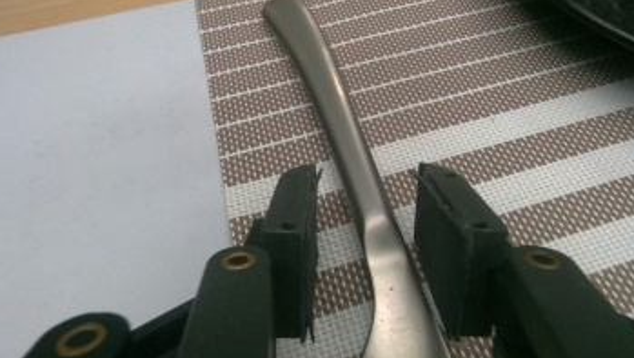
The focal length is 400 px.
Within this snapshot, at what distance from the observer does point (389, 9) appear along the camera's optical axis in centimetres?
16.1

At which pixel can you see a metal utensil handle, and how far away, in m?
(355, 149), 0.121 m

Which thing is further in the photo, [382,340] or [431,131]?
[431,131]

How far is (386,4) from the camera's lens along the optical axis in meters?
0.163

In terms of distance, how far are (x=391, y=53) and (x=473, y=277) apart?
102 mm

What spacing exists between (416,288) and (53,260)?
101 millimetres

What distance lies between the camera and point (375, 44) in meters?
0.151

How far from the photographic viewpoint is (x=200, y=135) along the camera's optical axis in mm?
133

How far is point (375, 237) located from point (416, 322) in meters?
0.024

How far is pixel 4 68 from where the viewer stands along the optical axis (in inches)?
6.21

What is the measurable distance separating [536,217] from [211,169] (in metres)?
0.098

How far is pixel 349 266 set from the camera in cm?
10.6

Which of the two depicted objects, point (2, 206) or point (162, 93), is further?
point (162, 93)

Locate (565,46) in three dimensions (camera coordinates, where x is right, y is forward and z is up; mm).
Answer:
(93, 143, 49)

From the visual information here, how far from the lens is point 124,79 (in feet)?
0.492

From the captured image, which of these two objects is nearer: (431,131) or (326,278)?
(326,278)

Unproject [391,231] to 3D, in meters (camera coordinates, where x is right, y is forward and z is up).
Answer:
(0.020, 0.108, -0.014)

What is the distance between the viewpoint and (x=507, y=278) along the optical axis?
0.064 metres
